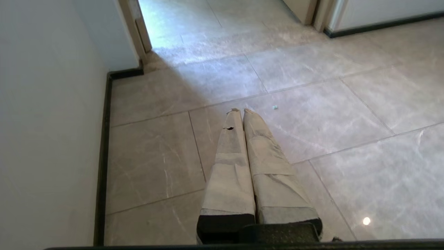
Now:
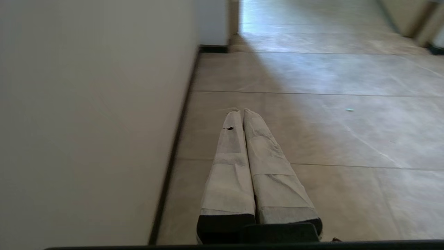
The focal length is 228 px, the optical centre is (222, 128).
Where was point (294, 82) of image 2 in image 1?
[218, 91]
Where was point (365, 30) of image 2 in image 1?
[271, 25]
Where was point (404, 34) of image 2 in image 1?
[305, 23]
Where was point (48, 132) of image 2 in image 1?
out of view
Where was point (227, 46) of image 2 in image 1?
[141, 67]
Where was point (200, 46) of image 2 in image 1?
[110, 74]
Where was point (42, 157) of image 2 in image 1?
out of view
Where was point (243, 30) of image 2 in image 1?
[156, 46]
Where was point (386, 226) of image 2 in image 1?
[332, 217]
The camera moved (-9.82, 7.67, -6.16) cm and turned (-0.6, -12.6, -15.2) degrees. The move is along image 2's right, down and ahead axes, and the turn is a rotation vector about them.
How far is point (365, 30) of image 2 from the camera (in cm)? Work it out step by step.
In image 1: (271, 25)
Lens distortion: small
Without the rotation = (271, 25) rotated by (0.6, 12.6, 15.2) degrees = (356, 38)
Parallax in x = 356 − 365 = -9 px, too small to triangulate
Depth ≈ 154.6 cm
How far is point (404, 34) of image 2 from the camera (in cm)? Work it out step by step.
In image 1: (305, 23)
Lens distortion: small
Without the rotation = (305, 23) rotated by (0.6, 12.6, 15.2) degrees = (398, 42)
Parallax in y = 42 − 34 = 8 px, too small to triangulate
Depth ≈ 146.1 cm
